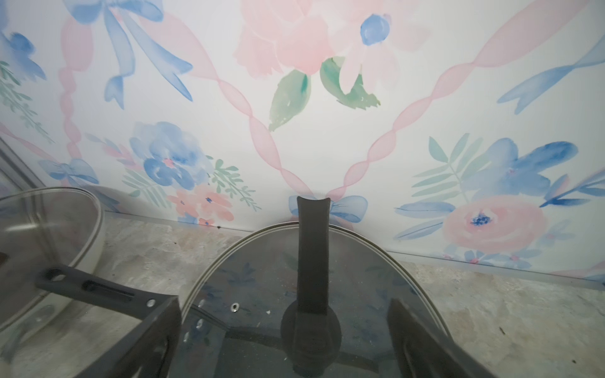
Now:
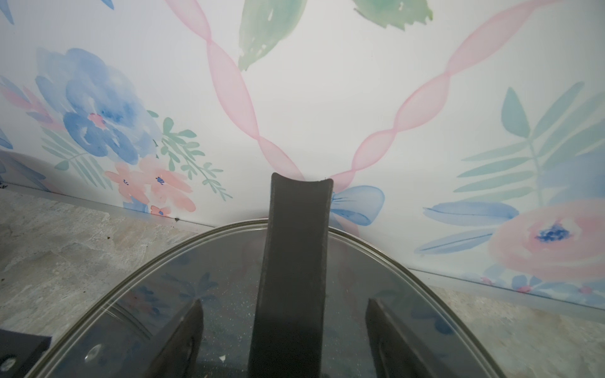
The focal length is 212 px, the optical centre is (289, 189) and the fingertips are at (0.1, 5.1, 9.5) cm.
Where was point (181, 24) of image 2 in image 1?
[233, 108]
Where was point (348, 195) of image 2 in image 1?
[343, 202]
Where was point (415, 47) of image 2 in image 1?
[372, 118]
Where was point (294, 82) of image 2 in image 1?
[303, 137]
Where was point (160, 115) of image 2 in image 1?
[214, 158]
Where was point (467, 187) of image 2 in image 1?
[419, 193]
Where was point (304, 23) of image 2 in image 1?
[308, 107]
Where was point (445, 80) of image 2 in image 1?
[393, 133]
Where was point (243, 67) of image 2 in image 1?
[271, 129]
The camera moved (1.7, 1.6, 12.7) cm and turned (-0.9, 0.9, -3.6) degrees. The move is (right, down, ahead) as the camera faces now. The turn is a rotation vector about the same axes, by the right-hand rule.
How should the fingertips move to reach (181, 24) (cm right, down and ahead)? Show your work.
Same point in image 1: (233, 108)
Lens distortion: small
With the camera's turn undone = (233, 108) rotated by (0.9, -0.9, 3.6) degrees = (234, 100)
Disparity in y = 100 − 24 = 76 px
Pixels from centre = 100 − 189 = -89 px
Depth = (focal length × move down − pixels from centre × move ahead) ÷ disparity = (212 × 1.6 − (-89) × 12.7) ÷ 76 = (339.2 − (-1130.3)) ÷ 76 = 1469.5 ÷ 76 = 19.3 cm
Right of the camera ≈ -9.8 cm
Down from the camera ≈ -14.1 cm
From the fingertips = (right, down, depth) − fingertips = (-9.8, -14.1, 19.3) − (0.1, 5.1, 9.5) = (-9.9, -19.2, 9.8) cm
Between the fingers? no
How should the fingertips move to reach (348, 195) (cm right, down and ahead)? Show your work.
Same point in image 1: (343, 202)
Lens distortion: small
With the camera's turn undone = (343, 202) rotated by (0.9, -0.9, 3.6) degrees = (339, 202)
Disparity in x = 339 − 348 = -9 px, too small to triangulate
Depth by eye ≈ 27.2 cm
Right of the camera = (x − centre x) × depth ÷ focal length = (348 − 289) × 27.2 ÷ 212 = 7.6 cm
Down from the camera = (y − centre y) × depth ÷ focal length = (195 − 189) × 27.2 ÷ 212 = 0.8 cm
From the fingertips = (right, down, depth) − fingertips = (7.6, 0.8, 27.2) − (0.1, 5.1, 9.5) = (7.5, -4.3, 17.7) cm
Between the fingers? no
